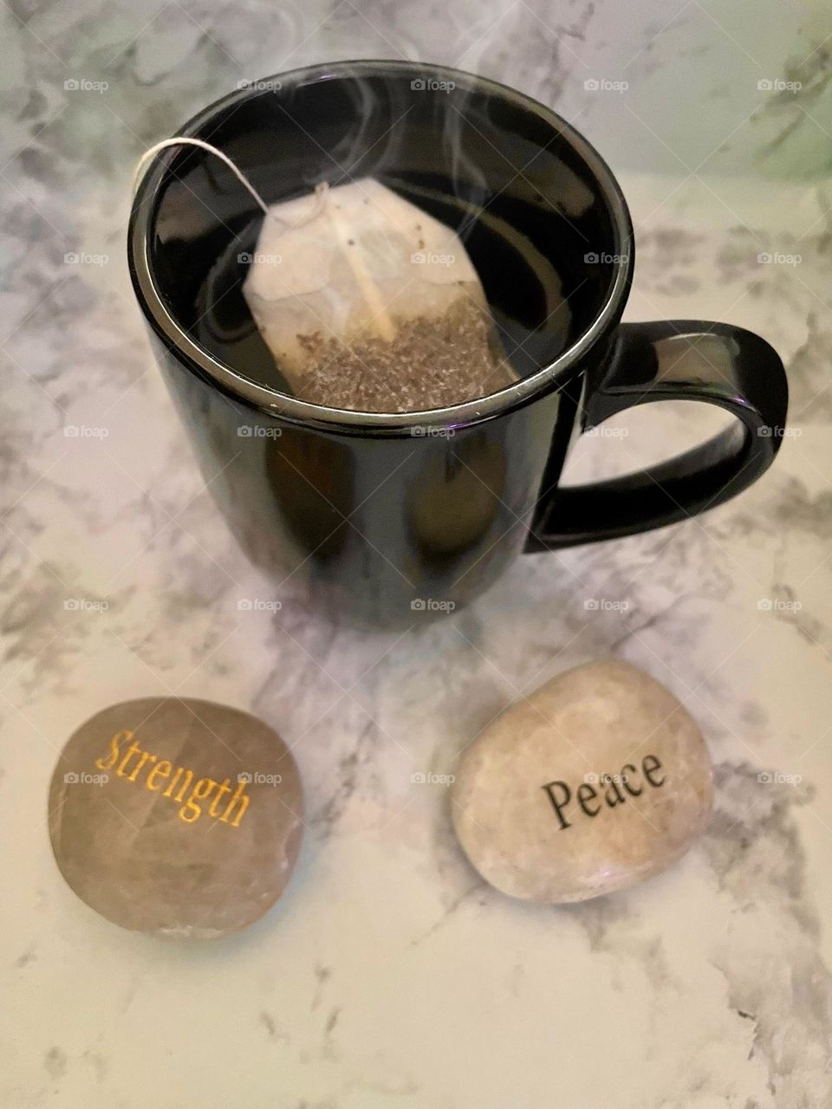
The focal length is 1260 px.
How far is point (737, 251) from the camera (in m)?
0.33
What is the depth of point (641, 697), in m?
0.26
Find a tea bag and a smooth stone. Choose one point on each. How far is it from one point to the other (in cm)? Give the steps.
Tea bag: at (367, 298), depth ≈ 24.1 cm
Smooth stone: at (569, 793), depth ≈ 24.4 cm
Offset in the image plane ≈ 10.3 cm
Depth offset = 24.4 - 24.1 = 0.3 cm
Distance = √(offset in the image plane² + depth offset²) = √(10.3² + 0.3²) = 10.3 cm
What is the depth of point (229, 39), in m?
0.30
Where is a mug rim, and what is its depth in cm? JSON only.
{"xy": [372, 418], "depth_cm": 19.2}
